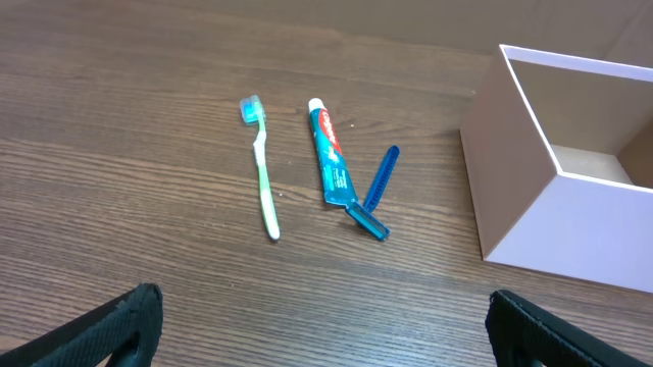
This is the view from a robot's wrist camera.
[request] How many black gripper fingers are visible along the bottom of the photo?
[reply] Two gripper fingers.
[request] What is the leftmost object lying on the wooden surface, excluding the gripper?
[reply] It is a toothbrush with a blue head and a pale handle.
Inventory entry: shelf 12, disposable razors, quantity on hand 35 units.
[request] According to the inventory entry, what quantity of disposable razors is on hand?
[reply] The quantity of disposable razors on hand is 35 units.
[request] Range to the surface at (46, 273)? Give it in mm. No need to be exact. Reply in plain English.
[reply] About 224 millimeters from the camera.
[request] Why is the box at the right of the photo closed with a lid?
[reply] The box at the right is not closed; its top is open.
